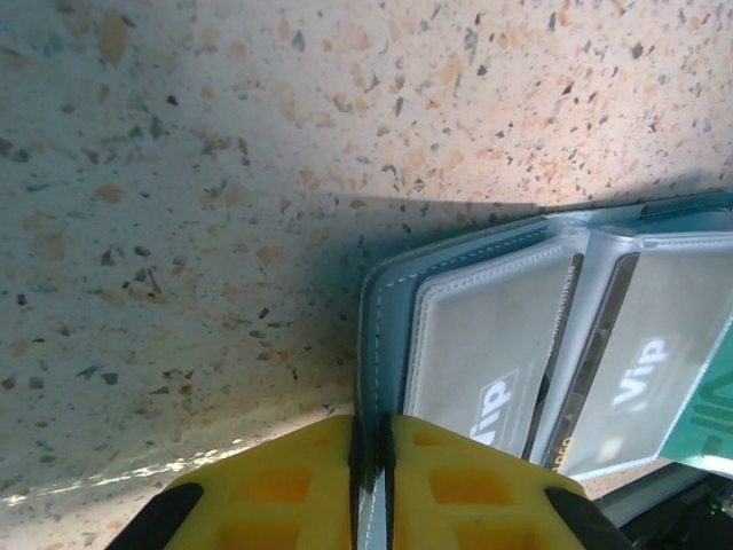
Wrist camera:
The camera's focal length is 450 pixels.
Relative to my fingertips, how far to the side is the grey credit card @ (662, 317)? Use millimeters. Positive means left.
-87

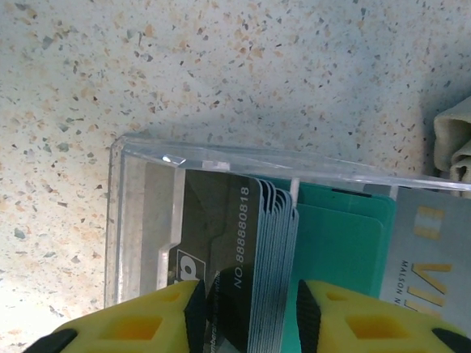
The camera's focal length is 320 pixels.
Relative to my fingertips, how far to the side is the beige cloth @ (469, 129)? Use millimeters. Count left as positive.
-113

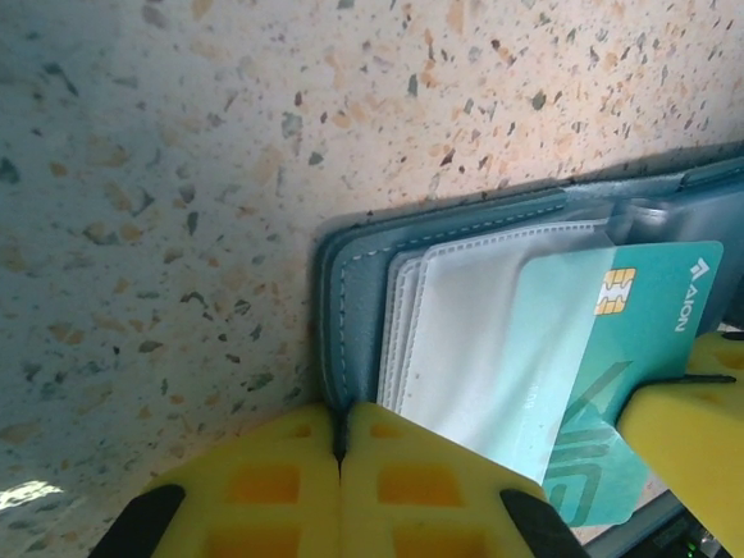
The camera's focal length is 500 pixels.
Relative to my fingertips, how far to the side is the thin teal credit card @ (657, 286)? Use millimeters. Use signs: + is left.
-71

